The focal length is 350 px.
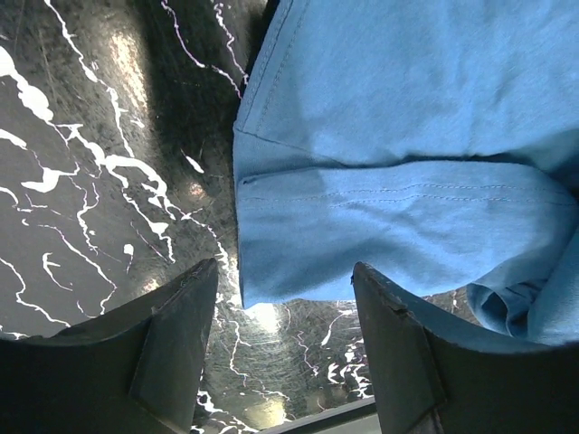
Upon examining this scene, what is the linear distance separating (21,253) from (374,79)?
179mm

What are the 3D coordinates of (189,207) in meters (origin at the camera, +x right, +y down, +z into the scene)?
(-0.048, -0.006, 0.167)

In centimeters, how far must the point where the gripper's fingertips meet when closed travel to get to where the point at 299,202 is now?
3.4

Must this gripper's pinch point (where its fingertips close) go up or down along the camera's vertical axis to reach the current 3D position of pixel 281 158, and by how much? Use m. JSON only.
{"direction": "up", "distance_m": 0.047}

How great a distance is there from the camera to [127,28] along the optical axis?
118mm

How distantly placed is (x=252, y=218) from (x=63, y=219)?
86 mm

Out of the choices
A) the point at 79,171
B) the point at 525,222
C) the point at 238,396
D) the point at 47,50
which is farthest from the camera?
the point at 238,396

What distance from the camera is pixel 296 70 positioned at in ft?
0.444

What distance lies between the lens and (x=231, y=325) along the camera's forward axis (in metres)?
0.230

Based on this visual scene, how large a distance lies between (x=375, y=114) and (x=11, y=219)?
16.5cm

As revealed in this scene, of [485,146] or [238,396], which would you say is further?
[238,396]

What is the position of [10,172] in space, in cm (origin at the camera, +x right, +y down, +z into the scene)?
(-11.3, -1.9, 14.1)

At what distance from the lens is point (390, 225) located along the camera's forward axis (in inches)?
7.00

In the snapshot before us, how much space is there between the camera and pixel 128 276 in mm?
187

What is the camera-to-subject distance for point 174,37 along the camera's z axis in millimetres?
123

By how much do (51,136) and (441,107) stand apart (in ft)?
0.514

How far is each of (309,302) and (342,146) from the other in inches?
4.50

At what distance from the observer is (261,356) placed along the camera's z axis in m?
0.260

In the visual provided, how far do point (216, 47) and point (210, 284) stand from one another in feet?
0.288

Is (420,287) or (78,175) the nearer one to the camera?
(78,175)

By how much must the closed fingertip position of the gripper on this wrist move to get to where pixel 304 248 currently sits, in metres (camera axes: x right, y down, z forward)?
(0.009, -0.005, 0.031)

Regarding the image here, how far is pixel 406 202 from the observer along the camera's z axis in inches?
6.72

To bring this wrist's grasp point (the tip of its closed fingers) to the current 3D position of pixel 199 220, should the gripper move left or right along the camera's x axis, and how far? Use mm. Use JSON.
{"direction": "left", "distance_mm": 43}

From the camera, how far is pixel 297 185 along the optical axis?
6.39 inches

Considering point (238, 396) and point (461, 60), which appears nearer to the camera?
point (461, 60)

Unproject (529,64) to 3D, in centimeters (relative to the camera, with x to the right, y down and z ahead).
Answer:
(9.0, -5.9, 13.1)

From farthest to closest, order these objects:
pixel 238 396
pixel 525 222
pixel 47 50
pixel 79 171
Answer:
pixel 238 396
pixel 525 222
pixel 79 171
pixel 47 50
